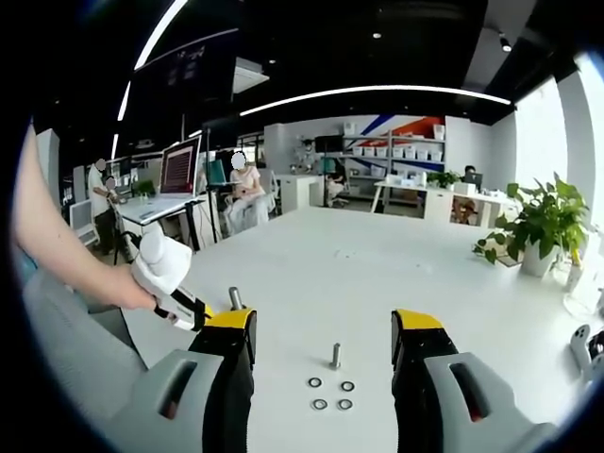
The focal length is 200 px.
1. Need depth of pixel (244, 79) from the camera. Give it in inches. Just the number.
106.2
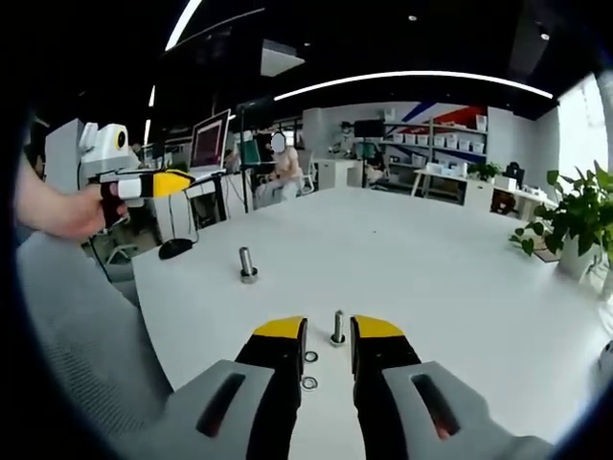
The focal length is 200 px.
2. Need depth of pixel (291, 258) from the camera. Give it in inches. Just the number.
17.8
